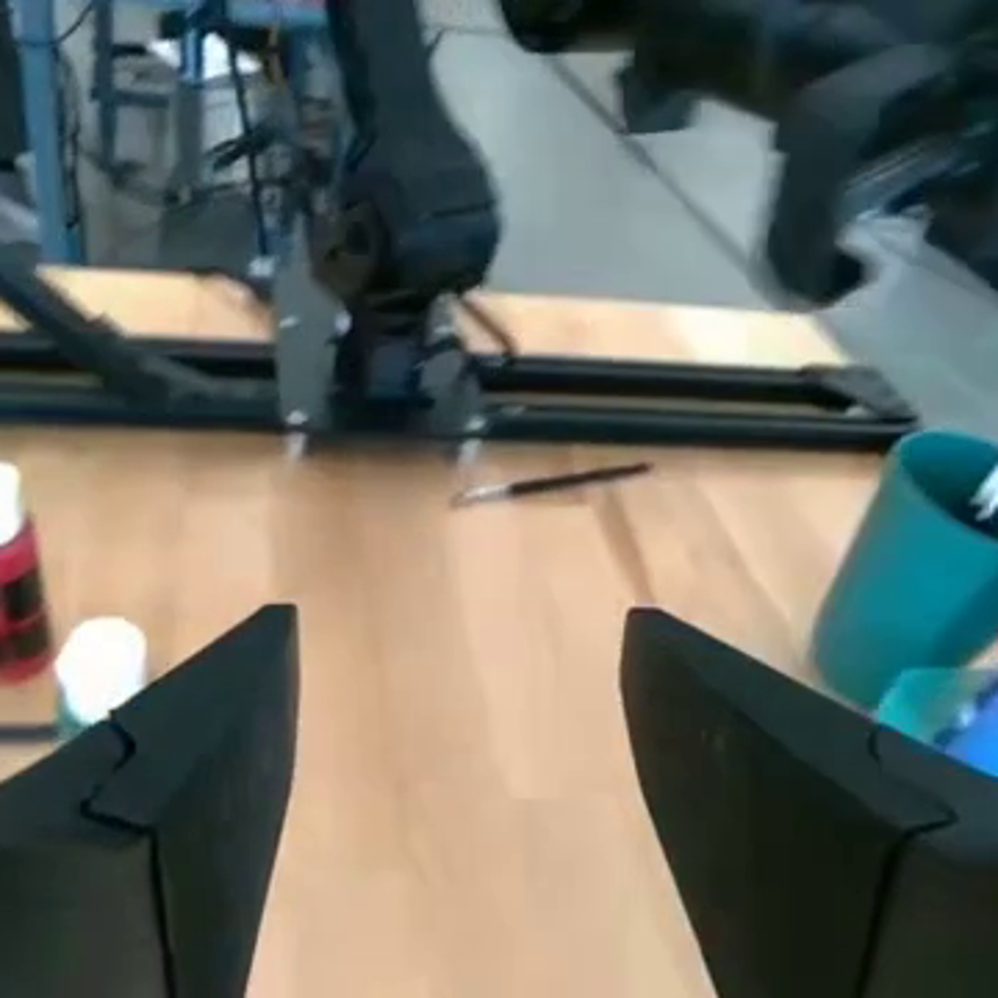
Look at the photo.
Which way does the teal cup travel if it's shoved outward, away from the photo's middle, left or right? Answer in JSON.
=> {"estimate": "right"}
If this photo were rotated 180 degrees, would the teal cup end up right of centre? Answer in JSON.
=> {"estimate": "no"}
